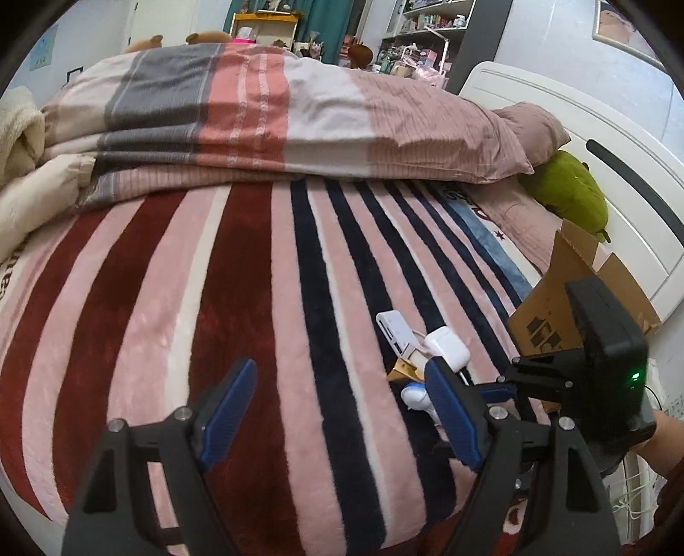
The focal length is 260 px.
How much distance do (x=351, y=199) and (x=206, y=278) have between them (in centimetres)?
30.9

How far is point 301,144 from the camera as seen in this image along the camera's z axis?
0.405 metres

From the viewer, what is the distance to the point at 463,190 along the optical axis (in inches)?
25.07

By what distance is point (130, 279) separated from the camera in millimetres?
224

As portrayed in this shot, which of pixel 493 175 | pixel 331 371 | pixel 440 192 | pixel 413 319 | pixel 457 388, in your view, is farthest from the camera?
pixel 440 192

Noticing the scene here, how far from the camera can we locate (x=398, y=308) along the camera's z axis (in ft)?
0.979

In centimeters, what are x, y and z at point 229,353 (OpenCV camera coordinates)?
(-9.7, 5.5, 20.9)

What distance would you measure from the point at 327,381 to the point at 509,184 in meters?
0.731

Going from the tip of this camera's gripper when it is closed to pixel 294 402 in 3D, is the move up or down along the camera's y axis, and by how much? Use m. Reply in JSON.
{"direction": "down", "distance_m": 0.056}

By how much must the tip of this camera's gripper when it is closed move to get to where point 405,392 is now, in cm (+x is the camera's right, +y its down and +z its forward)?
(5.6, 5.4, 7.9)

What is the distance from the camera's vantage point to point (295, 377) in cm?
21.0

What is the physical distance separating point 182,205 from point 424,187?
21.58 inches

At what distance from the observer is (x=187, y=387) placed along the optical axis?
17.6 centimetres

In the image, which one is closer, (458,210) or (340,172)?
(340,172)

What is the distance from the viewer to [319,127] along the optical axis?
410mm

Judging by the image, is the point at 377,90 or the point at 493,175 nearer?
the point at 377,90

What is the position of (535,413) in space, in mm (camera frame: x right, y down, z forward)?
(232, 148, 224)

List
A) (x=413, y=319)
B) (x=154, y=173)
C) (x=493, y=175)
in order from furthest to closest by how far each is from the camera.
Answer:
(x=493, y=175), (x=154, y=173), (x=413, y=319)

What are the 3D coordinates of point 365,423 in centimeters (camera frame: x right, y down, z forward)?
(2.0, 11.0, 19.7)

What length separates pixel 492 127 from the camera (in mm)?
479

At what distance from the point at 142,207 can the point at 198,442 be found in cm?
40.5

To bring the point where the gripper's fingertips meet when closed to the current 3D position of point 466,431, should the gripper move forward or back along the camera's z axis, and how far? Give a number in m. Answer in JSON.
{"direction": "back", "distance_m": 0.060}

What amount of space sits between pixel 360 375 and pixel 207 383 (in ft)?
0.435

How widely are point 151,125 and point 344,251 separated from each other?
1.310 ft

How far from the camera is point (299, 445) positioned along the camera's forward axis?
171 mm

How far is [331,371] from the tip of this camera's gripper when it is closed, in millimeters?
101
